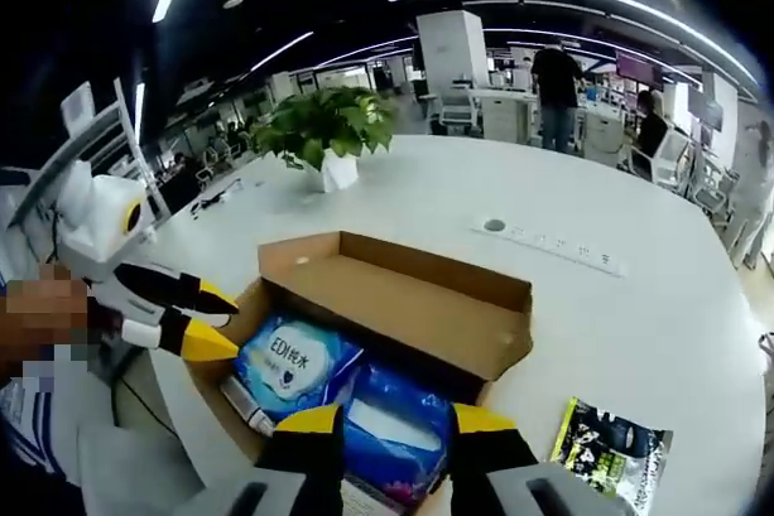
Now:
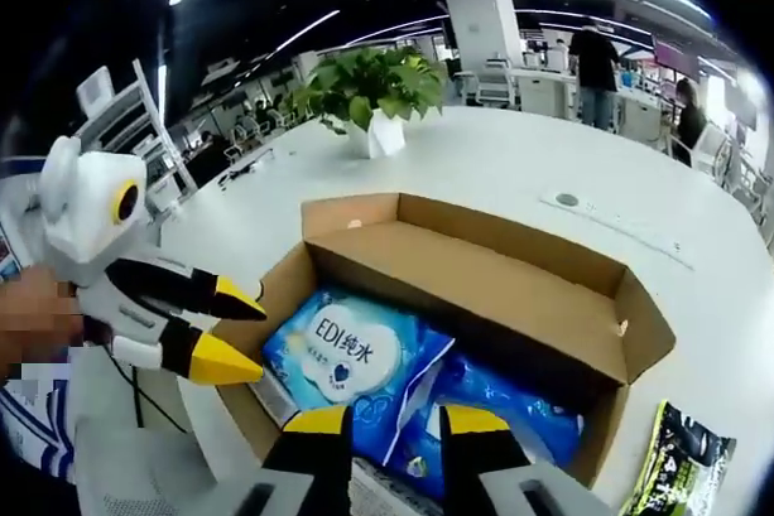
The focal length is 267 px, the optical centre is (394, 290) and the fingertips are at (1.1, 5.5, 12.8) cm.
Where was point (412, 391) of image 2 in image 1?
[337, 389]
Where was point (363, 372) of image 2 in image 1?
[302, 376]
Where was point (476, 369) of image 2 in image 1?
[381, 371]
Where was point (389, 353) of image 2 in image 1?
[320, 361]
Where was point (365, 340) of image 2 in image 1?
[304, 352]
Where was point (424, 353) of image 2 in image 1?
[341, 360]
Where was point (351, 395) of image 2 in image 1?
[294, 393]
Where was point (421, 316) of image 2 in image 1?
[342, 333]
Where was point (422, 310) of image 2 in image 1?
[344, 329]
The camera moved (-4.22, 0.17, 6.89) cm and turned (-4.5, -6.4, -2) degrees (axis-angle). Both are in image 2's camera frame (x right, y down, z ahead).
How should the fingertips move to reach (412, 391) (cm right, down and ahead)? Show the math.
Same point in image 1: (337, 389)
Lens distortion: too large to triangulate
Depth by eye ~ 16.5 cm
Right of the camera ~ 1.2 cm
Down from the camera ~ 6.6 cm
Offset = (right, down, depth) - fingertips = (1.2, 6.6, 16.5) - (1.1, 5.5, 12.8) = (0.1, 1.1, 3.7) cm
Between the fingers? no
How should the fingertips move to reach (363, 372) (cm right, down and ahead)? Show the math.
Same point in image 1: (302, 376)
Lens distortion: too large to triangulate
Depth by eye ~ 19.1 cm
Right of the camera ~ -2.4 cm
Down from the camera ~ 6.1 cm
Offset = (right, down, depth) - fingertips = (-2.4, 6.1, 19.1) - (1.1, 5.5, 12.8) = (-3.5, 0.6, 6.3) cm
Between the fingers? no
